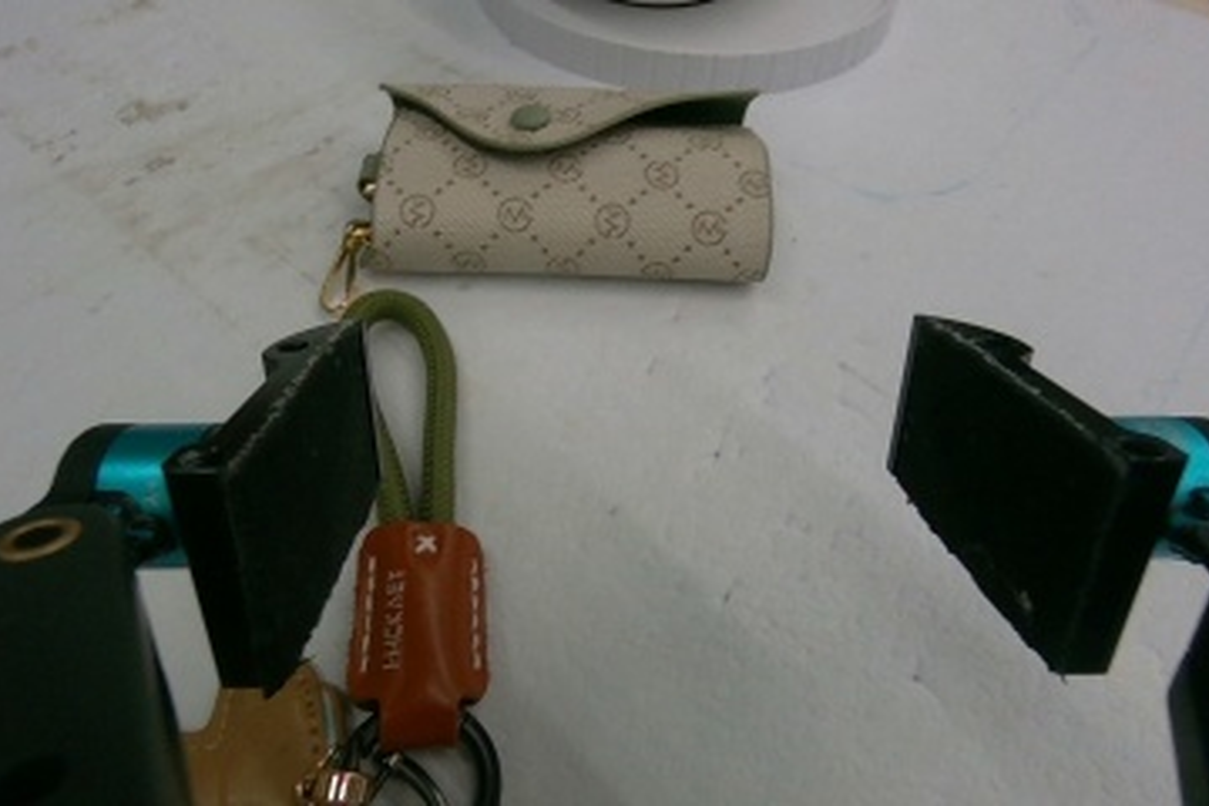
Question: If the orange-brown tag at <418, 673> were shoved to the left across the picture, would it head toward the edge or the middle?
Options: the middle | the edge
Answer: the edge

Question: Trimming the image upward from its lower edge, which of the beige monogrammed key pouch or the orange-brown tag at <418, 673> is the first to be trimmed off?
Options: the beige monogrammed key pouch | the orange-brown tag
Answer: the orange-brown tag

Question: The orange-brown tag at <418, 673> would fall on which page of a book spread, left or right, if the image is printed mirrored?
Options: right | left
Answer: right

